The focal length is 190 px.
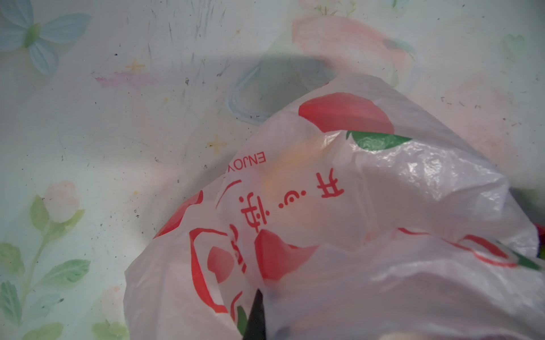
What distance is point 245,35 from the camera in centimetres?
25.9

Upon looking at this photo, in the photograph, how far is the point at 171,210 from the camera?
242mm

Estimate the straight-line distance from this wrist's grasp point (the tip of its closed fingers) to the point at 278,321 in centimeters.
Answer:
2.5

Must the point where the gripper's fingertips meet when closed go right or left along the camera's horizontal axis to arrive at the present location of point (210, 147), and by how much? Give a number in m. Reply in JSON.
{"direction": "left", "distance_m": 0.072}

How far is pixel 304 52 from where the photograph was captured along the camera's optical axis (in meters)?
0.27

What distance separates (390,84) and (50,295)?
0.51 metres

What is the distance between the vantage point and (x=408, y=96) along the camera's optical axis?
0.909 feet

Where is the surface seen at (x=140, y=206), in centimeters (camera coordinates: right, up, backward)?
(-15.6, -2.5, -23.9)

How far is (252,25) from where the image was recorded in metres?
0.26

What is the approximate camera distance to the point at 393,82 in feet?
0.91

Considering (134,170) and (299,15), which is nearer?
(134,170)

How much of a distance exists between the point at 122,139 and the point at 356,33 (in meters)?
0.35

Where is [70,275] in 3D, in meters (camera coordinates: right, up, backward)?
(-0.235, -0.100, -0.228)

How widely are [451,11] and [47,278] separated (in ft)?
2.12

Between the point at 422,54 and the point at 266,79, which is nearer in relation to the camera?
the point at 266,79

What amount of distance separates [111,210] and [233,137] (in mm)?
172

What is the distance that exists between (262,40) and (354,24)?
0.14m

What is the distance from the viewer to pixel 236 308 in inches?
4.43

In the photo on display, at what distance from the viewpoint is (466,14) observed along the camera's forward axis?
29.1 cm

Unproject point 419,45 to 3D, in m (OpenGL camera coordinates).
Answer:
(0.228, 0.194, -0.282)

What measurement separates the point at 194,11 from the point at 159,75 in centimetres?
9.5

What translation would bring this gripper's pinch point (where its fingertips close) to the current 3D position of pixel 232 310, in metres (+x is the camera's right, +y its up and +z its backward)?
(-0.019, -0.018, -0.019)

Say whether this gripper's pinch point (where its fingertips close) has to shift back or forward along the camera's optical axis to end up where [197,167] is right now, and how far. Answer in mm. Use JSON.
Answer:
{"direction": "forward", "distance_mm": 152}

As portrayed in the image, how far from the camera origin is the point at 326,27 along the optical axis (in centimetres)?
27.0
